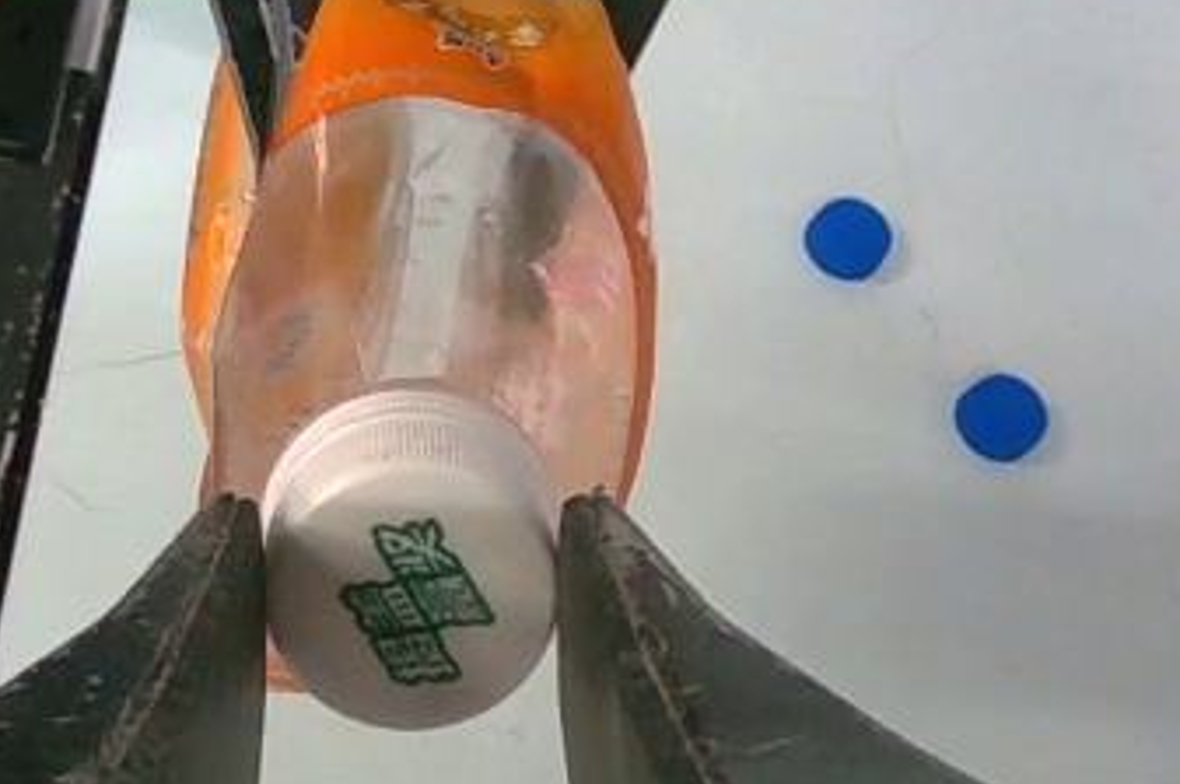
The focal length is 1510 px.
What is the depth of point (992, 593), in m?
0.507
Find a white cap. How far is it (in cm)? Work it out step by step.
Location: (411, 509)
Opposite edges: (409, 390), (409, 726)
Size in pixels = 726 − 390 = 336 px
Real size ≈ 3.4 cm
Distance from the camera = focal length × real size ÷ size in pixels = 1510 × 3.4 ÷ 336 = 15.3 cm
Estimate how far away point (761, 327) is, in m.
0.542
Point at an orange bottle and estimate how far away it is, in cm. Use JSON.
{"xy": [421, 264], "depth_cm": 17.0}
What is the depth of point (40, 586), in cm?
45.6
